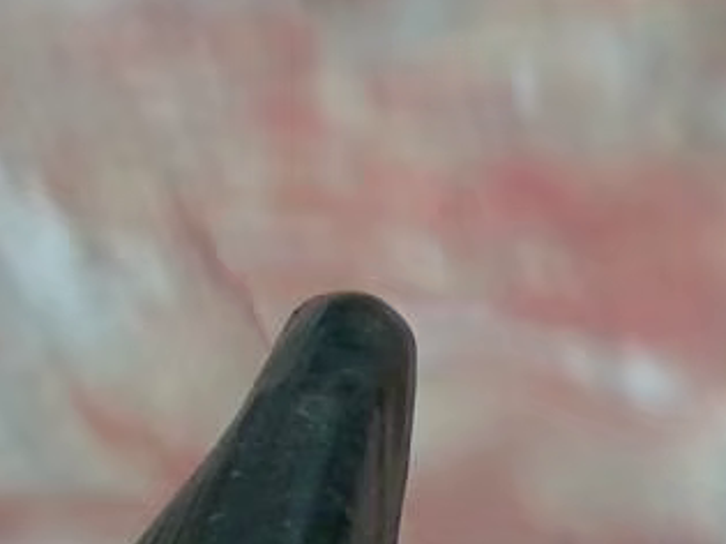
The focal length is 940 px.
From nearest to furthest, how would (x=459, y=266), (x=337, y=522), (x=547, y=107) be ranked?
(x=337, y=522), (x=459, y=266), (x=547, y=107)

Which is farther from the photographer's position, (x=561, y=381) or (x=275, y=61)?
(x=275, y=61)

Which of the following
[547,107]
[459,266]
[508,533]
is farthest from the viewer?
[547,107]

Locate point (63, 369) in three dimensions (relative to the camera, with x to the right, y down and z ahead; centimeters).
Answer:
(-6.9, 2.3, 23.4)

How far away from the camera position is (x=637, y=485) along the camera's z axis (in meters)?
0.186

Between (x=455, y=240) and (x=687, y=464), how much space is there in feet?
0.306

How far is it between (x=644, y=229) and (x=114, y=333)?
140 mm

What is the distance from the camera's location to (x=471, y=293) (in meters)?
0.237

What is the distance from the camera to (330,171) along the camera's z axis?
0.942 ft

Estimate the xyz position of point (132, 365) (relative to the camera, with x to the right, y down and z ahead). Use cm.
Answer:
(-5.3, 2.2, 23.2)

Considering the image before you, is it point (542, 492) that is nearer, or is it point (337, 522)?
point (337, 522)

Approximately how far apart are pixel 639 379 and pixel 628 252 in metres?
0.047

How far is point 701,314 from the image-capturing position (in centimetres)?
22.2

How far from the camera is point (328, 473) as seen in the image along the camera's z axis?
0.068m

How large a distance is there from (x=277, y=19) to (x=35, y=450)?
0.215 meters

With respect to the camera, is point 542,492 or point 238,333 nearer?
point 542,492

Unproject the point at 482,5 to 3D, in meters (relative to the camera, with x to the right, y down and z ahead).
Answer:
(0.048, -0.106, 0.371)

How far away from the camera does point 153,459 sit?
20.9cm

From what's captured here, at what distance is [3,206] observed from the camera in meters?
0.290

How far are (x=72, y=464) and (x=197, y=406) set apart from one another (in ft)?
0.091

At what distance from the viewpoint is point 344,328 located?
92 mm

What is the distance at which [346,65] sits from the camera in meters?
0.340

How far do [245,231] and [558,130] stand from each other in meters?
0.103
